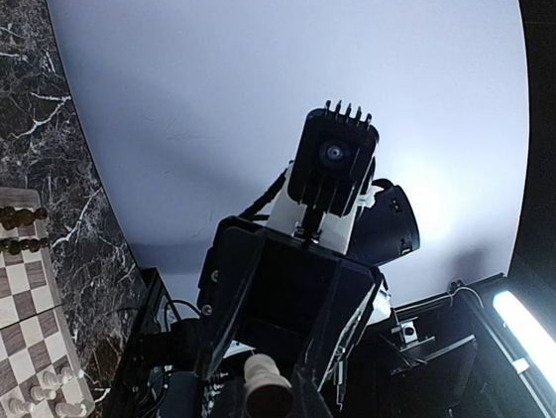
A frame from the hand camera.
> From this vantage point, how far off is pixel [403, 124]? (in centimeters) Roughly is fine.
Roughly 65 cm.
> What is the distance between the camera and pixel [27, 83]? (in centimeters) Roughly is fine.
Roughly 37 cm.
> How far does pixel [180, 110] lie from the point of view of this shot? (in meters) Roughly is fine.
Roughly 0.60 m.
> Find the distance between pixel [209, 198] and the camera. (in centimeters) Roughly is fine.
Roughly 68 cm.
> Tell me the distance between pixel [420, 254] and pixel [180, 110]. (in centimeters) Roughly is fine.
Roughly 63 cm.
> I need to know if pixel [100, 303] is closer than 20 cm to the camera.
No.
